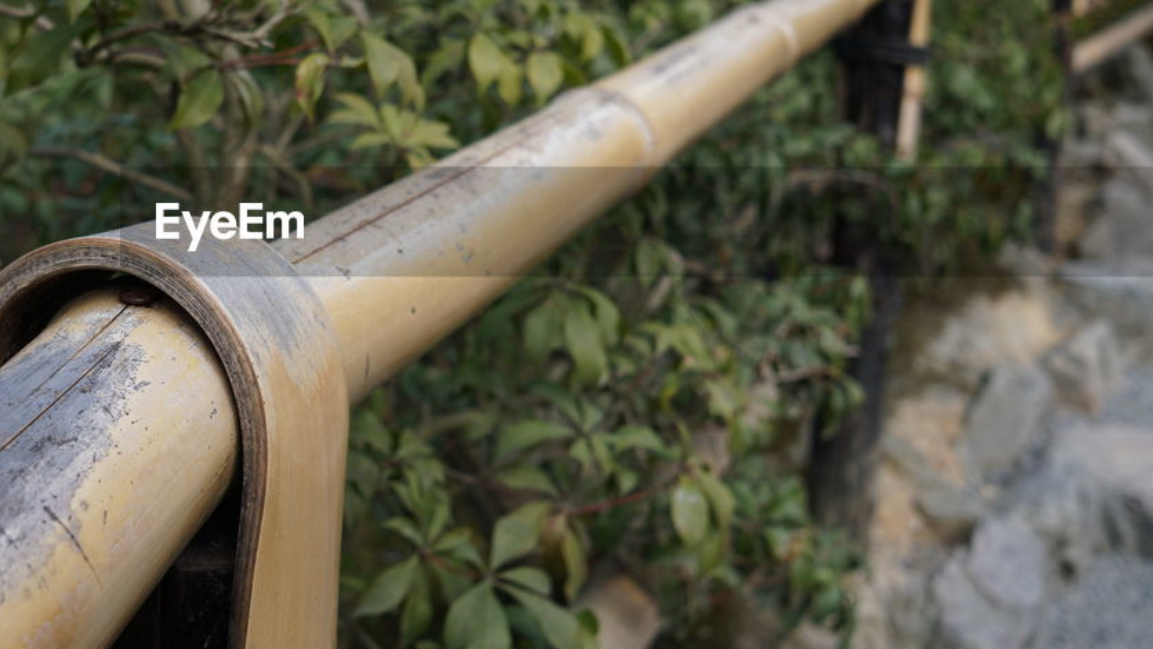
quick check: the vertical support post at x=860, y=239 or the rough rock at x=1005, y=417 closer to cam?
The vertical support post

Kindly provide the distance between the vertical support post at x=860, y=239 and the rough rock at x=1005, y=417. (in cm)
56.4 cm

